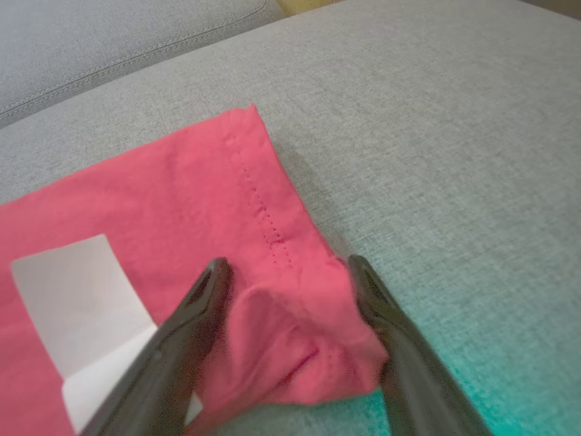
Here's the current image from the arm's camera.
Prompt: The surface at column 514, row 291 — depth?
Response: 9 cm

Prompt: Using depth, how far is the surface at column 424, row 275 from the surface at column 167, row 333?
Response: 8 cm

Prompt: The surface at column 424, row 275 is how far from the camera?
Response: 9 cm

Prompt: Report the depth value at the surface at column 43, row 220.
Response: 12 cm

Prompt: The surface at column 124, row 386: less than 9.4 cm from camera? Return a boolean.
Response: true

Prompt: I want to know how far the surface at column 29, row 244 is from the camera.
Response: 11 cm

